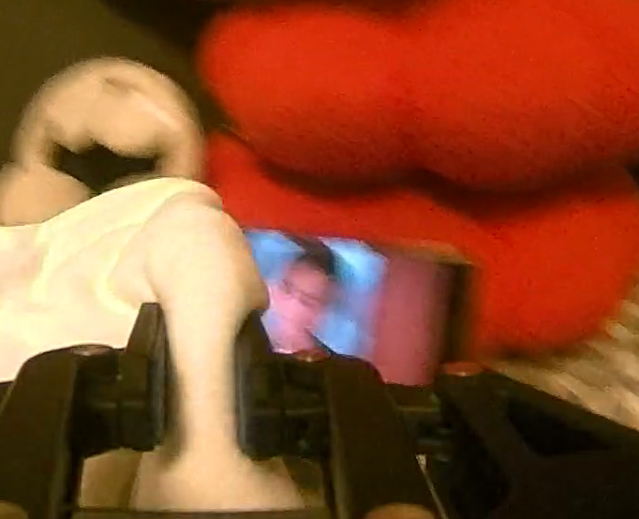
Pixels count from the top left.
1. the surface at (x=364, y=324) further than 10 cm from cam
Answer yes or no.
Yes
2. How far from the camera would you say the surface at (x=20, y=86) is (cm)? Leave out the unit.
52.7
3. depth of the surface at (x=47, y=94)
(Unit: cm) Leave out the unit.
53.7
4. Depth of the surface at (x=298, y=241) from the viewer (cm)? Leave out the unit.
34.3
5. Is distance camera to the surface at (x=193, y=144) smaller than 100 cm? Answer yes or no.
Yes
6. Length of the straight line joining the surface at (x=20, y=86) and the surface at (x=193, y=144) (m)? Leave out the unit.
0.174
